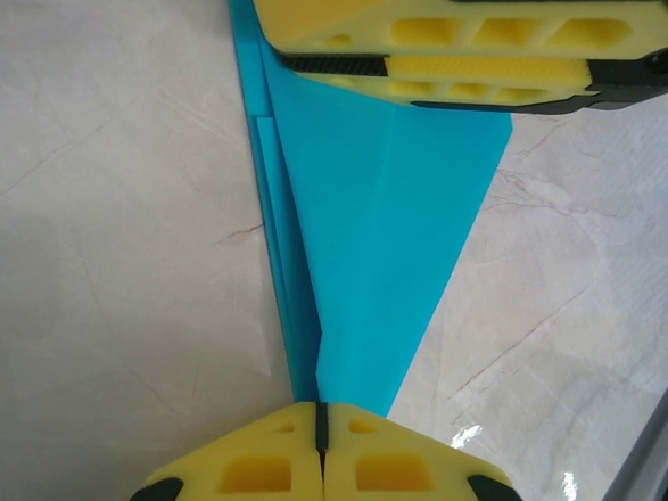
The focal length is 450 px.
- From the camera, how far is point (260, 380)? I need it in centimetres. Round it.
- Looks like 9cm.
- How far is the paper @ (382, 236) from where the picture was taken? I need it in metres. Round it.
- Close to 0.11m.
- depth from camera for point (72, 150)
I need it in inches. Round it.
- Close to 3in.
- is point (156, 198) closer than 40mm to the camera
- No.
